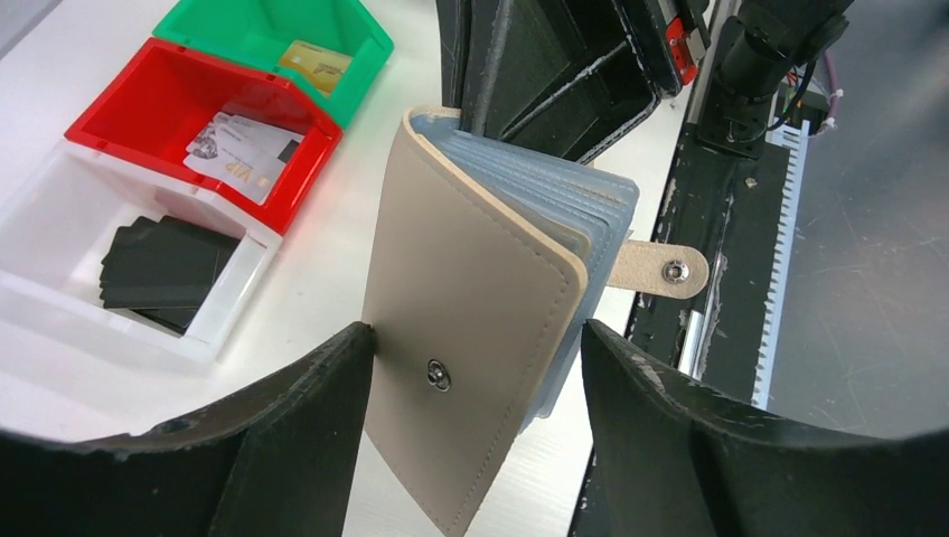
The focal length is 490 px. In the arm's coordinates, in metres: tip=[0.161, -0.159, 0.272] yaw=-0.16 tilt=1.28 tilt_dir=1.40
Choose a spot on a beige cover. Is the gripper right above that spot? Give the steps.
Beige cover: pixel (476, 288)
Where the gripper would land: (475, 330)
Error right in the picture ~ 0.000 m
Error up in the picture ~ 0.000 m
Picture right, in the arm's axes = (cos(yaw), sin(yaw)) = (cos(-0.16), sin(-0.16)) = (0.987, -0.159)
Picture up, in the arm's axes = (-sin(yaw), cos(yaw)) = (0.159, 0.987)
Move = error right * picture right + error up * picture up = 0.000 * (0.987, -0.159) + 0.000 * (0.159, 0.987) = (0.000, 0.000) m
Goal = tip + move = (0.161, -0.159) + (0.000, 0.000) = (0.161, -0.159) m
Length of the move = sqrt(0.000**2 + 0.000**2) = 0.000 m
Lined up (within 0.02 m)? 0.000 < 0.02, so yes
